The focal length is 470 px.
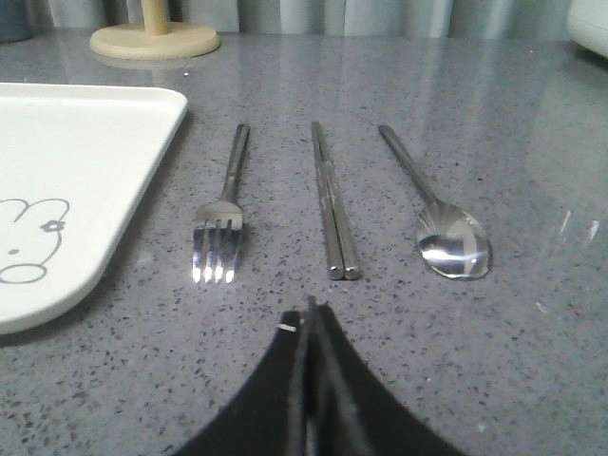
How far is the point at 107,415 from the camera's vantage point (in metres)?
0.16

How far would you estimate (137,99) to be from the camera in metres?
0.39

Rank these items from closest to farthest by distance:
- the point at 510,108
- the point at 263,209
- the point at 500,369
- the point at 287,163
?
the point at 500,369, the point at 263,209, the point at 287,163, the point at 510,108

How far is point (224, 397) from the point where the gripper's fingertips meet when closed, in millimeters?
65

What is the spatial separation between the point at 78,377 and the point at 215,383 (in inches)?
1.95

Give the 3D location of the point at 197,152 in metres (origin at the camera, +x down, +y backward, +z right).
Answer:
(-0.045, -0.327, -0.073)

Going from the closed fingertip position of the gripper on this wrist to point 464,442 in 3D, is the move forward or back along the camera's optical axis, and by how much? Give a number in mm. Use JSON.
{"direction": "forward", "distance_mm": 37}

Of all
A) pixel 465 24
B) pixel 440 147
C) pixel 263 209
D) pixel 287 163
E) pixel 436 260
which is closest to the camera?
pixel 436 260

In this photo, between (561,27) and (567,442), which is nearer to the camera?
(567,442)

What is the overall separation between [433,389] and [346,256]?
0.08m

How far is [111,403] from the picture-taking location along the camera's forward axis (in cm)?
16.2

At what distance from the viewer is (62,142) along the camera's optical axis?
0.33 m

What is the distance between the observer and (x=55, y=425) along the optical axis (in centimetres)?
15.5

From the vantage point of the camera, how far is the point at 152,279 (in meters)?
0.21

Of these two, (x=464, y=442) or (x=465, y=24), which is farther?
(x=465, y=24)

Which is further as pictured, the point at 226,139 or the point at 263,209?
the point at 226,139

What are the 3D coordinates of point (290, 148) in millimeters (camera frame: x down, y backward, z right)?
(-49, -338, -8)

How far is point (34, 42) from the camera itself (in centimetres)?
55.9

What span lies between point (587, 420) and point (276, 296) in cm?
12.3

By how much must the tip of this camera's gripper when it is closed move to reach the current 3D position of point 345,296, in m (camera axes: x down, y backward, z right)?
(0.004, -0.093, 0.017)

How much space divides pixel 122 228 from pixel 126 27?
1.500ft

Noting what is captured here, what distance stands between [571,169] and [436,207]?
0.396ft

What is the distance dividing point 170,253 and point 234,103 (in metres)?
0.21

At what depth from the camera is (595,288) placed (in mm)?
219

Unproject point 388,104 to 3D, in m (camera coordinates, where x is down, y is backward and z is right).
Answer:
(-0.101, -0.420, 0.078)

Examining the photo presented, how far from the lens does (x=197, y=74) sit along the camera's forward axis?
1.562ft

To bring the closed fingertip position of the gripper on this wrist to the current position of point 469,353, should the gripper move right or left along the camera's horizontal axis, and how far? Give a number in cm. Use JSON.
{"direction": "right", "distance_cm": 6.3}
